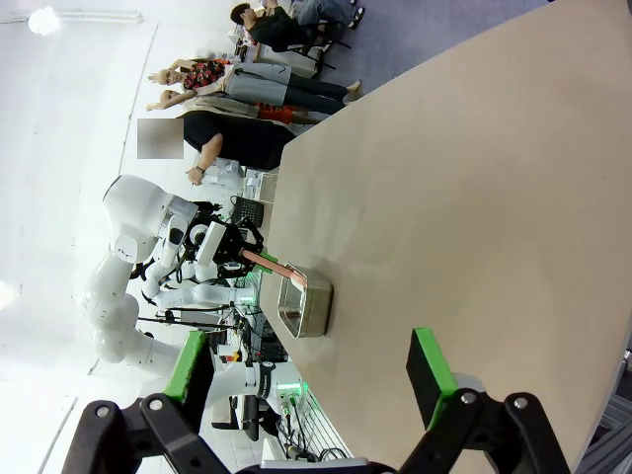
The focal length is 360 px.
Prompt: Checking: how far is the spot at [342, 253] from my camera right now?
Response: 25.4 inches

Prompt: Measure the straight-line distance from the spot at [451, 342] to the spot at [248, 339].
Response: 82.4 inches

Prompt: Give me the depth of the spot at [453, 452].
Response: 3.0 inches

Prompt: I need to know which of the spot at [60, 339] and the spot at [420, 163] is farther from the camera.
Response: The spot at [60, 339]

